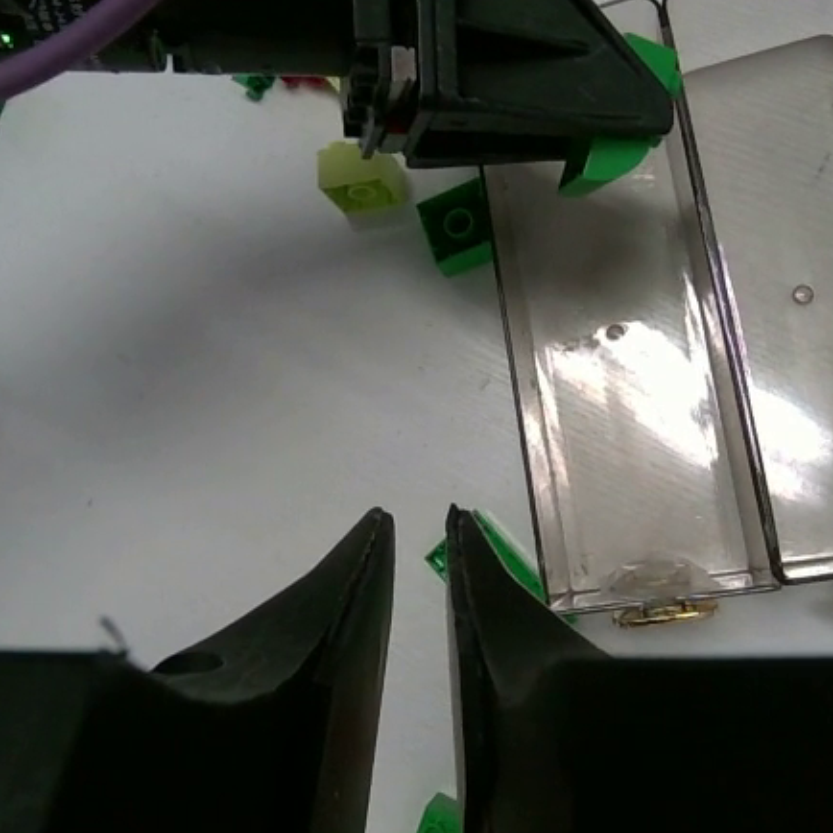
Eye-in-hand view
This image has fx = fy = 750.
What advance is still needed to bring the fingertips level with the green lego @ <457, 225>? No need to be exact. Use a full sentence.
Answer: Ignoring sideways offset, the green lego @ <457, 225> is ahead of the fingertips along the approach axis by 21 cm.
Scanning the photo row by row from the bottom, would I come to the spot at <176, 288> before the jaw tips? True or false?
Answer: False.
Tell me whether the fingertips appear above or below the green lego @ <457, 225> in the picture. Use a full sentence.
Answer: The fingertips appear below the green lego @ <457, 225> in the picture.
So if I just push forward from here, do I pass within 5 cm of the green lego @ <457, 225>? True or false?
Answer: false
